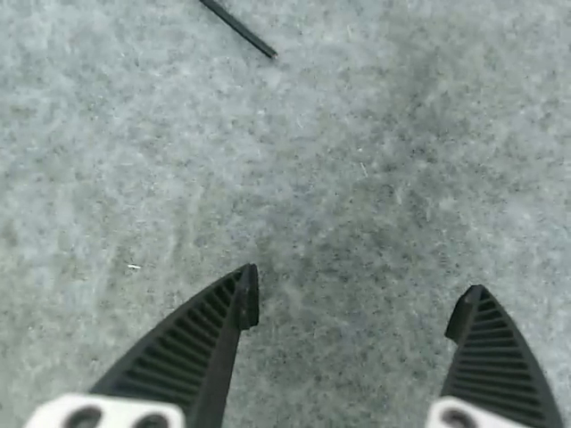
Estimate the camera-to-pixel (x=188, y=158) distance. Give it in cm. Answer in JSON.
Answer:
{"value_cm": 14.8}
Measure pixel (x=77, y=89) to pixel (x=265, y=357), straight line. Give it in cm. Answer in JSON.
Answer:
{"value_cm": 11.9}
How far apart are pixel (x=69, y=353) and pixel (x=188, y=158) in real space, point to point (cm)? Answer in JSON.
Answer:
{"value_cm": 7.7}
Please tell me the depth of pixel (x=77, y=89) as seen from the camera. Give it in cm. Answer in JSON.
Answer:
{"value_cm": 15.0}
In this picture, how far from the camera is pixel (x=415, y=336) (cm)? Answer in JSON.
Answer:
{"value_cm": 14.2}
